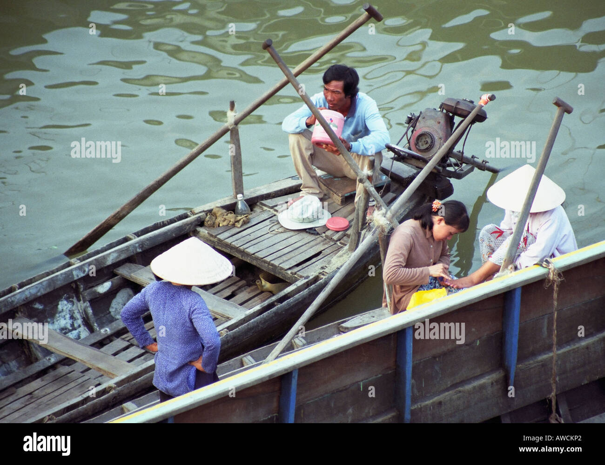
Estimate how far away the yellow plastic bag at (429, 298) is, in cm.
780.1
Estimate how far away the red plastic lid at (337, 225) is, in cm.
1085.9
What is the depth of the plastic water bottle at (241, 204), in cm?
1114.8
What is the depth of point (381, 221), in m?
8.250
